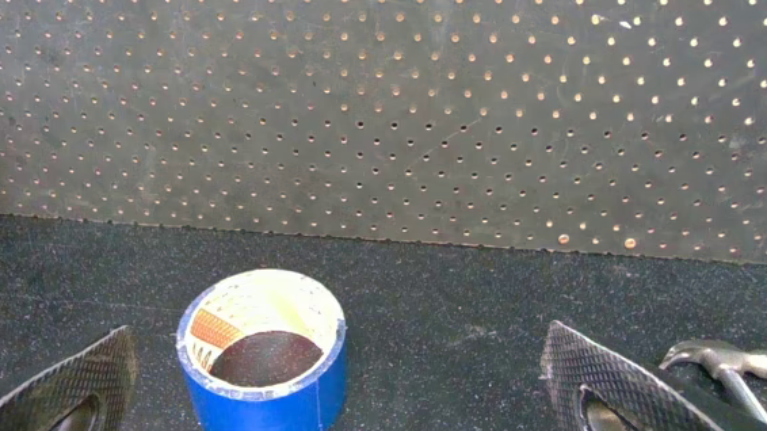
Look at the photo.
<question>What distance is the blue tape roll from the camera at? [centimeters] Reply in plain English.</question>
<answer>About 21.5 centimetres from the camera.</answer>
<question>Please give the horizontal and the vertical move that line up the jaws with the blue tape roll. [centimeters] Reply in plain English.</question>
<answer>2.3 centimetres to the left and 12.0 centimetres down to line up with the blue tape roll.</answer>
<question>up or down, tool frame, gripper line to the hammer, how far
[centimeters] Reply in plain English.</question>
<answer>Shift 13.3 centimetres down to line up.</answer>
<question>Determine the axial distance between the fingertips and the hammer. [centimeters] Reply in plain English.</question>
<answer>The hammer is 11.1 centimetres ahead.</answer>
<question>What side-to-side motion aligns the claw with the pegboard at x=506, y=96? [centimeters] Reply in plain English.</question>
<answer>Probably 11.3 centimetres to the right.</answer>
